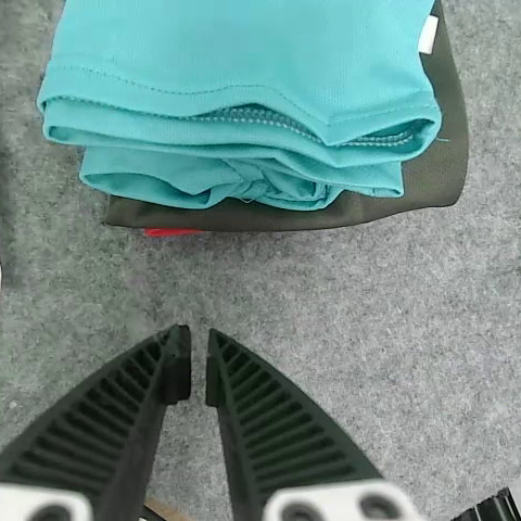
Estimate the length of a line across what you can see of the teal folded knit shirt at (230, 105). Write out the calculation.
Physical span ≈ 14.4 cm
Edges: (37, 105), (437, 105)
Span in pixels = 437 - 37 = 400 px
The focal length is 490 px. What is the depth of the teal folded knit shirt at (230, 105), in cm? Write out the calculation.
Depth = focal length * physical span / span in pixels = 490 * 14.4 / 400 = 17.6 cm
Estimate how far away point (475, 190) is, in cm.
27.0
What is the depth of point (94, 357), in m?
0.218
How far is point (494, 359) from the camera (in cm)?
26.1
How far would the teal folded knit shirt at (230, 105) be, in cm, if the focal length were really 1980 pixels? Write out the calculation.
Depth = focal length * physical span / span in pixels = 1980 * 14.4 / 400 = 71.3 cm
